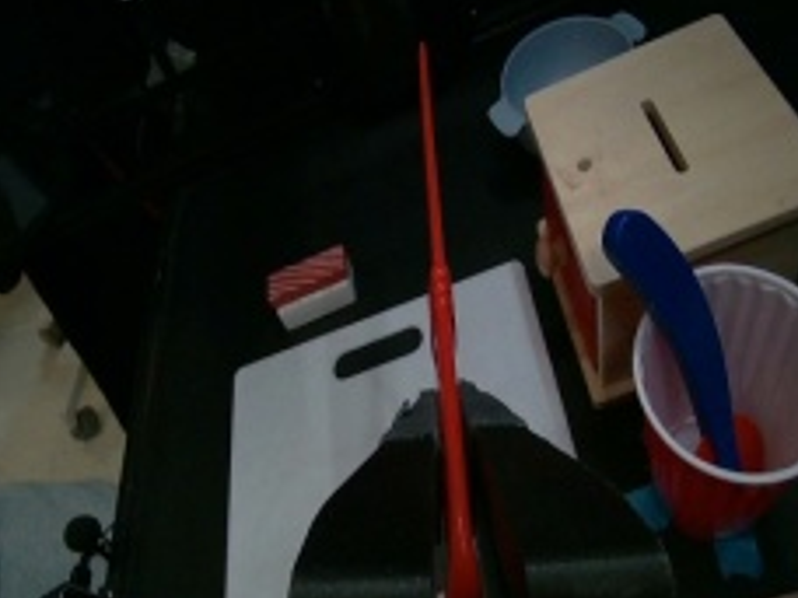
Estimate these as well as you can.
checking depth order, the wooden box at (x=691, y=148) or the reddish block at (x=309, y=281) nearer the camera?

the wooden box

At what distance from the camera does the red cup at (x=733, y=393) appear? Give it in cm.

around 33.5 cm

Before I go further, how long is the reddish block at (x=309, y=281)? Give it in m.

around 0.076 m

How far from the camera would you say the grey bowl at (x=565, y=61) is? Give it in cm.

around 53.7 cm

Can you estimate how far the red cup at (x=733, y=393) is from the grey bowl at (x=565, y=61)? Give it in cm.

around 31.2 cm

